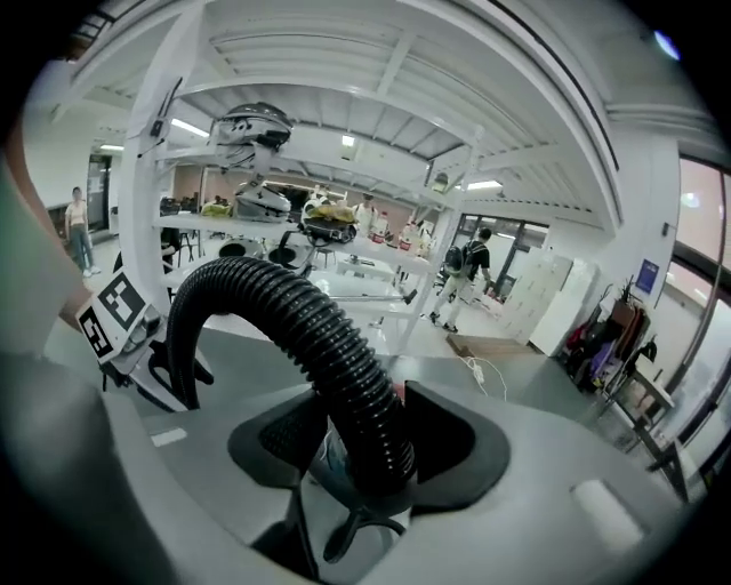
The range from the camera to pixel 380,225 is 39.7 in.
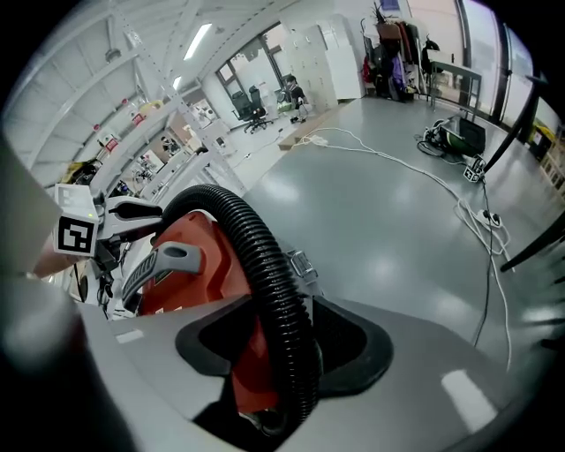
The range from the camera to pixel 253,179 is 65.2 in.
